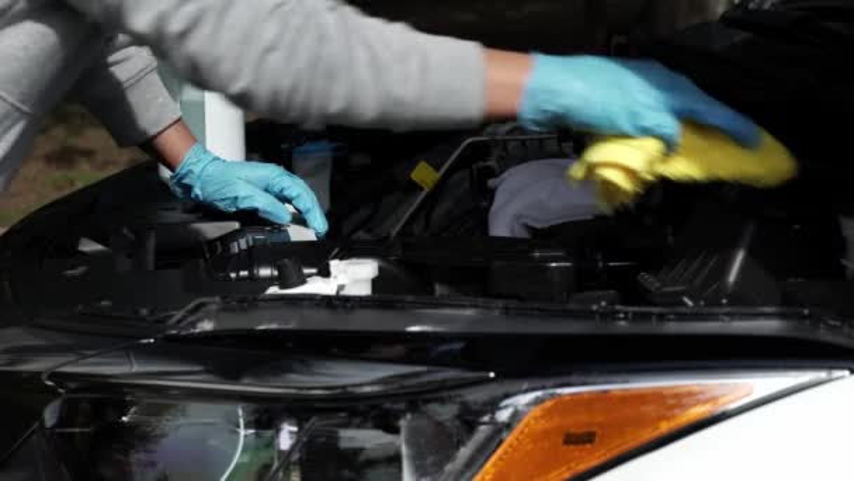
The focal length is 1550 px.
> please estimate depth for the yellow microfiber cloth at (680, 165)
a. 133 centimetres b. 64 centimetres
a
> What's the range from the camera to the blue nitrile glove at (622, 100)?
a. 62 centimetres b. 131 centimetres
b
